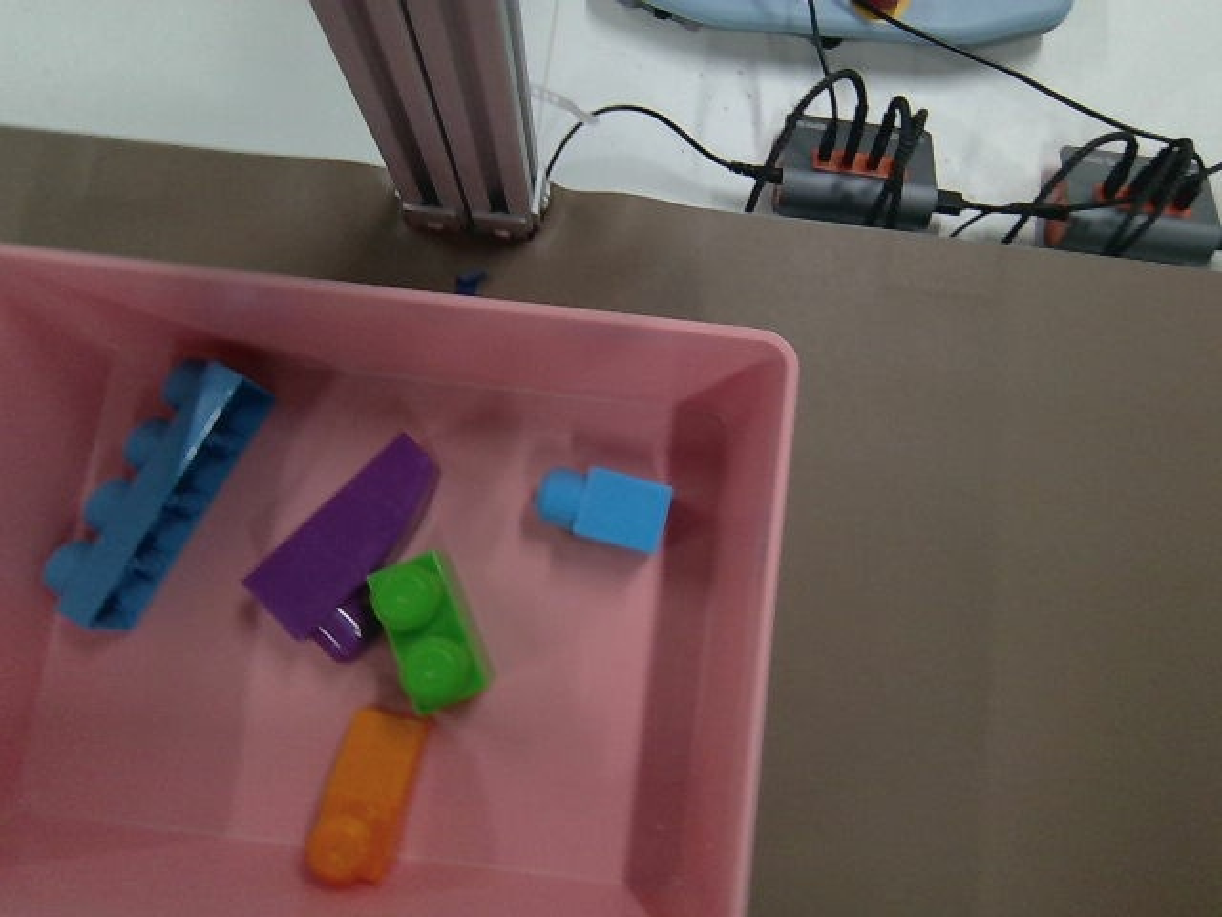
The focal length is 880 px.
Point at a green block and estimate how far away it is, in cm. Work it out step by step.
Location: (417, 602)
Opposite edges: (403, 561), (455, 701)
Apparent span = √((455 - 403)² + (701 - 561)²) = 149 px
Actual span ≈ 6.4 cm
Depth = focal length · actual span / apparent span = 880 · 6.4 / 149 = 37.8 cm
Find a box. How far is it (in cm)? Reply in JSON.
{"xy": [167, 749], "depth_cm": 40.1}
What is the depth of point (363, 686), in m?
0.41
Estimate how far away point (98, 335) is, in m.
0.41
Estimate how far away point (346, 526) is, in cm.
38.6
